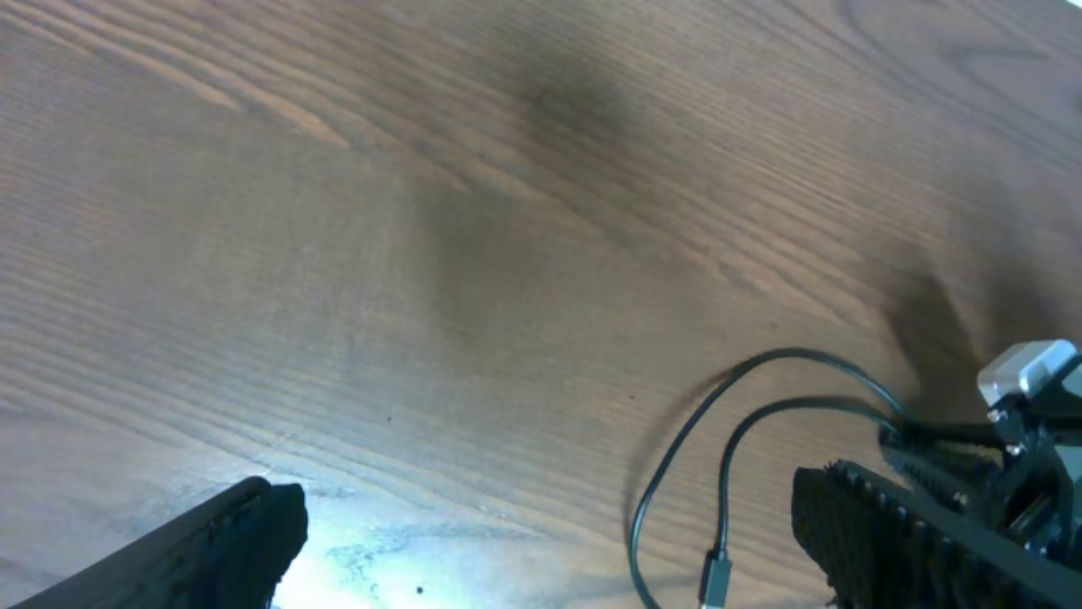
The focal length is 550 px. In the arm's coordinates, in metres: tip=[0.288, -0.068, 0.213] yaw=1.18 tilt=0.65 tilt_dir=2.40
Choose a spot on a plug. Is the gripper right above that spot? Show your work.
Plug: at (719, 565)
Where the gripper would land: (440, 420)
Gap right in the image: about 0.170 m
Gap up in the image: about -0.088 m
Image right, in the arm's axes = (cos(yaw), sin(yaw)) = (cos(1.18), sin(1.18)) = (0.381, 0.925)
Image up, in the arm's axes = (-sin(yaw), cos(yaw)) = (-0.925, 0.381)
Move = gap right * image right + gap up * image up = 0.170 * (0.381, 0.925) + (-0.088) * (-0.925, 0.381) = (0.146, 0.124) m
Goal = tip + move = (0.288, -0.068) + (0.146, 0.124) = (0.434, 0.056) m
Length of the move = sqrt(0.146^2 + 0.124^2) = 0.192 m
Lined up (within 0.02 m)? 0.192 >= 0.02, so no
